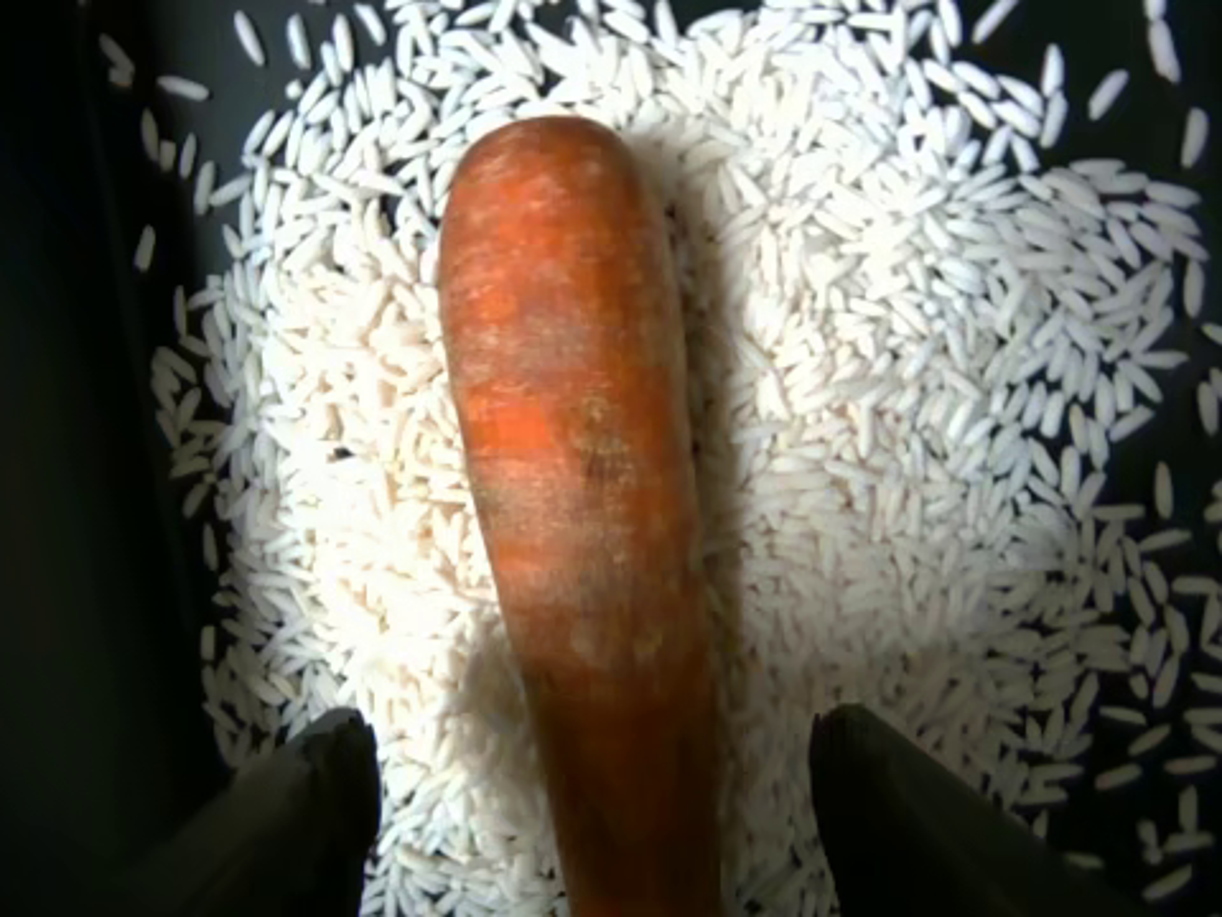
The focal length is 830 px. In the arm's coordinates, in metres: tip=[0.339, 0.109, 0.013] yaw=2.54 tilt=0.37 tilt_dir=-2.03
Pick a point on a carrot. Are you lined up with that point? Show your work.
Carrot: at (556, 250)
Spot straight below the gripper: (578, 752)
Error right in the picture: about -0.002 m
Error up in the picture: about 0.056 m
Picture right, in the arm's axes = (cos(yaw), sin(yaw)) = (cos(2.54), sin(2.54)) = (-0.824, 0.566)
Picture up, in the arm's axes = (-sin(yaw), cos(yaw)) = (-0.566, -0.824)
Move = error right * picture right + error up * picture up = -0.002 * (-0.824, 0.566) + 0.056 * (-0.566, -0.824) = (-0.030, -0.047) m
Target = tip + move = (0.339, 0.109) + (-0.030, -0.047) = (0.309, 0.062) m
Distance to move = sqrt((-0.030)^2 + (-0.047)^2) = 0.056 m
Lined up (within 0.02 m)? 0.056 >= 0.02, so no
